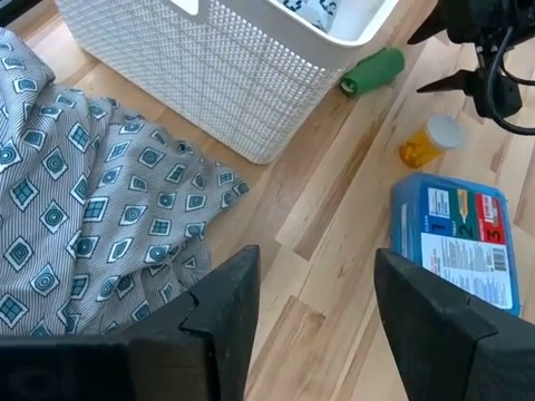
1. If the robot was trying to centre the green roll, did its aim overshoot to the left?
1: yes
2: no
1
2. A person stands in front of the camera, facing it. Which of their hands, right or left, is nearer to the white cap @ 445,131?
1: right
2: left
2
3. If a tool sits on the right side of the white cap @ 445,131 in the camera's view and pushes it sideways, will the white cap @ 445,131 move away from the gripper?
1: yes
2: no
2
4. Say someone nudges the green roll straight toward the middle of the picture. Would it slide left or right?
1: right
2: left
2
